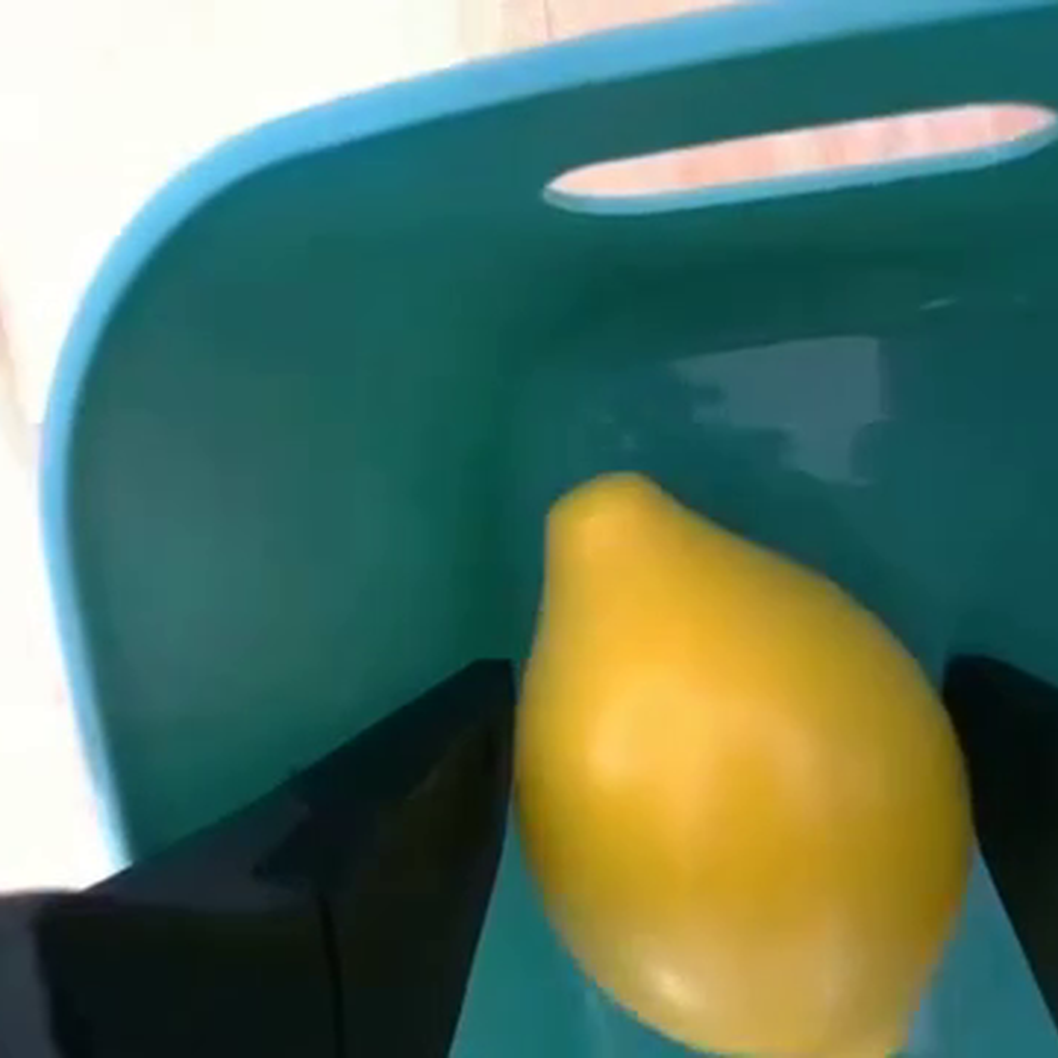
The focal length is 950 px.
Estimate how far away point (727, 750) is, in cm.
8.1
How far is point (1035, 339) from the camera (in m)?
0.096
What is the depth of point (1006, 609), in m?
0.103
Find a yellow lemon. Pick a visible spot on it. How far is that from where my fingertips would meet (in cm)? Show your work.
Where the fingertips would meet: pixel (735, 693), depth ~ 10.9 cm
Yellow lemon: pixel (745, 780), depth ~ 8.1 cm
Forward = object depth - fingertip depth = 8.1 - 10.9 = -2.8 cm
Right of the fingertips ~ -0.2 cm
Down from the fingertips ~ 0.3 cm
Straight-line distance = sqrt(forward**2 + right**2 + down**2) = sqrt((-2.8)**2 + (-0.2)**2 + 0.3**2) = 2.8 cm
